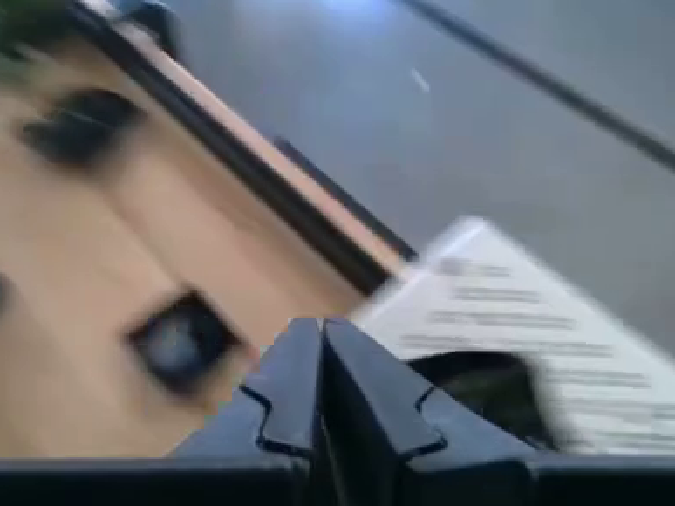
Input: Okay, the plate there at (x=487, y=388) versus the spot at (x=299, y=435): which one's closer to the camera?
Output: spot at (x=299, y=435)
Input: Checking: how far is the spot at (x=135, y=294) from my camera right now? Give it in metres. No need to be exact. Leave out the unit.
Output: 0.40
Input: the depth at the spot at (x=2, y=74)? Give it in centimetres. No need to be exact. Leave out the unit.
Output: 50
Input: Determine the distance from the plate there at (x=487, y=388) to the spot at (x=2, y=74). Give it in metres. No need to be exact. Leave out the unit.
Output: 0.53
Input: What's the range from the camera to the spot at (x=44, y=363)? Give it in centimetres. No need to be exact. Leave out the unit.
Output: 37
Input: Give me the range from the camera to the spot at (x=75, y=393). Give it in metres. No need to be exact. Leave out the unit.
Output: 0.36
